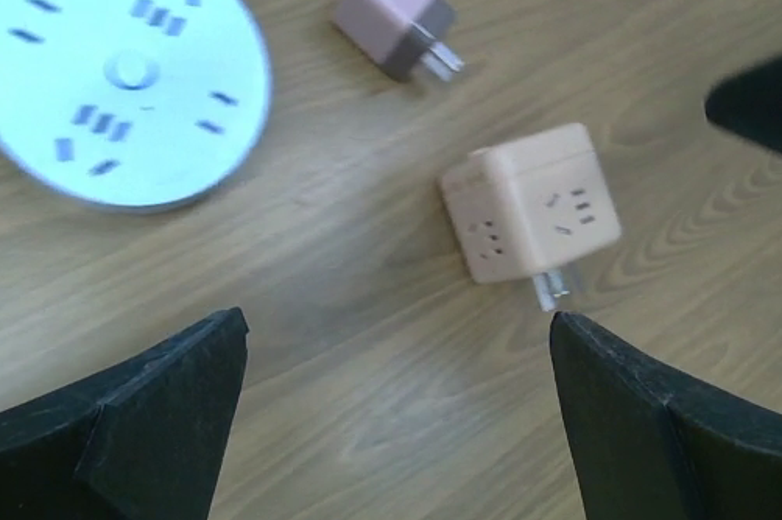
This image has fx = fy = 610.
On which side should I place a label so it stays clear of the round white socket hub, left or right?
Answer: Right
For the round white socket hub to stay on its side of the gripper but get farther away, must it move left or right in the camera's view?
Answer: Left
